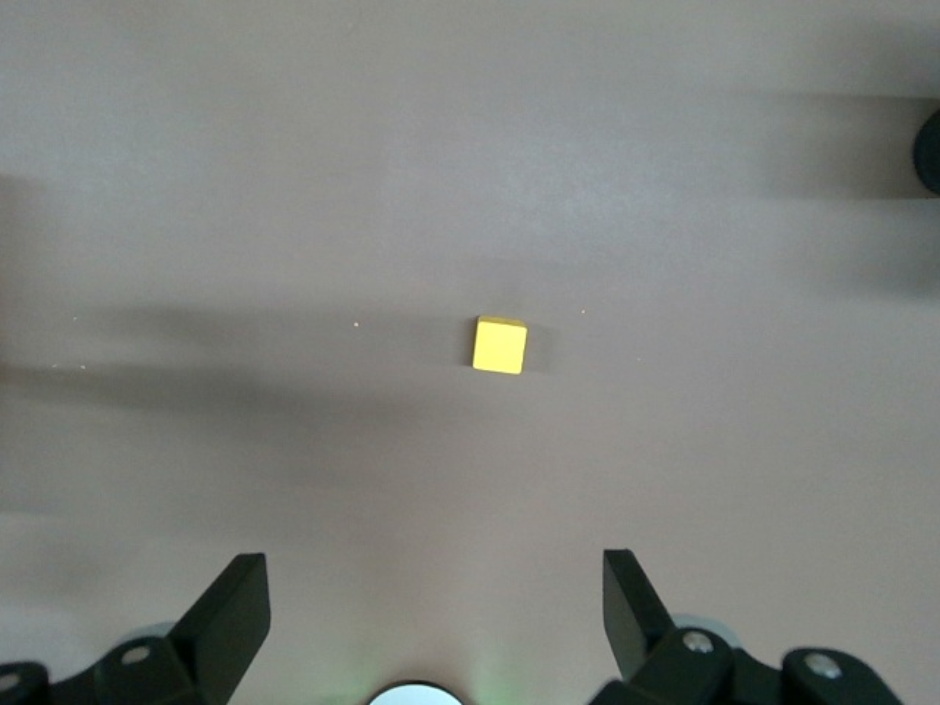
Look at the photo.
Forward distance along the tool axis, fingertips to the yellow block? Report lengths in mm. 408
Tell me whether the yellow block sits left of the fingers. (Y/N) N
